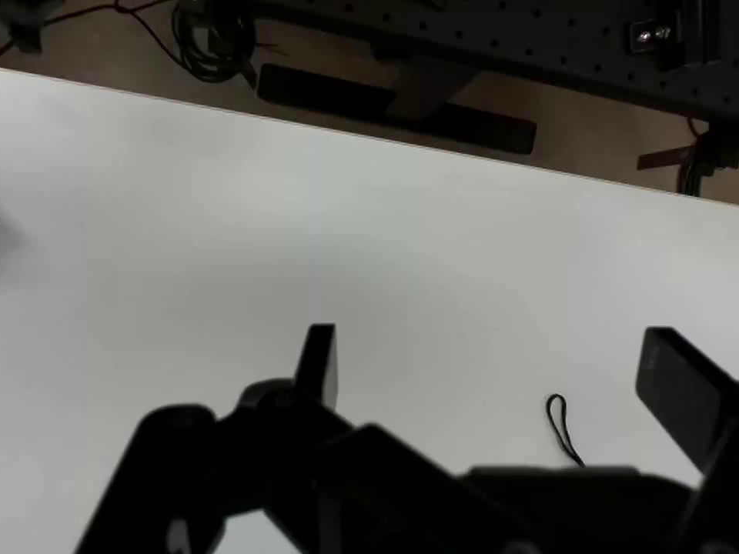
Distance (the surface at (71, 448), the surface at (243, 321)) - 0.198 m
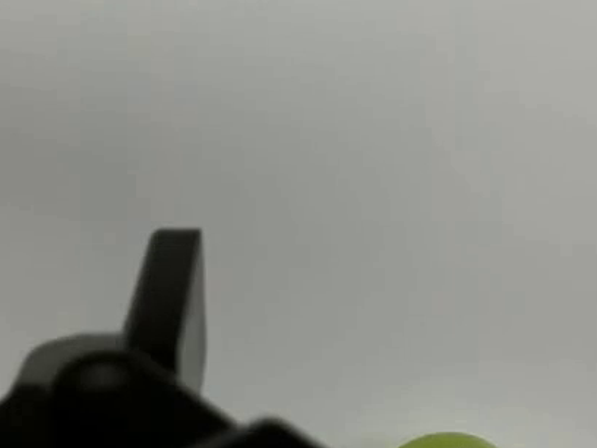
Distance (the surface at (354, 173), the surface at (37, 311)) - 0.156 m
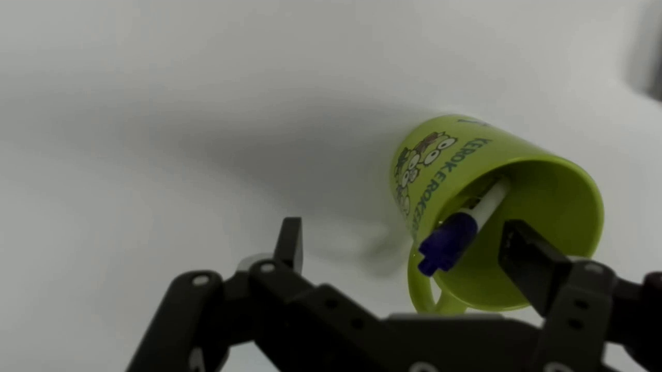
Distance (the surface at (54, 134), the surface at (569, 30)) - 0.330 m
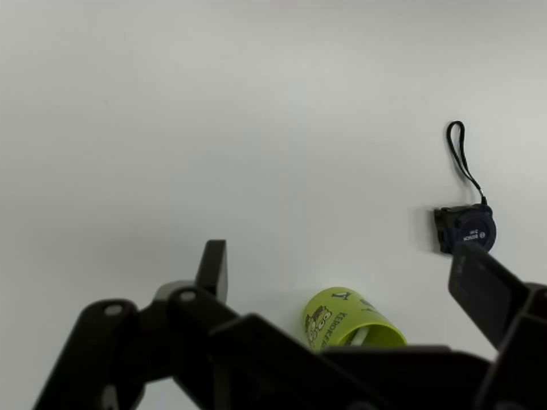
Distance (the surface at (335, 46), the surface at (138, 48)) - 0.199 m
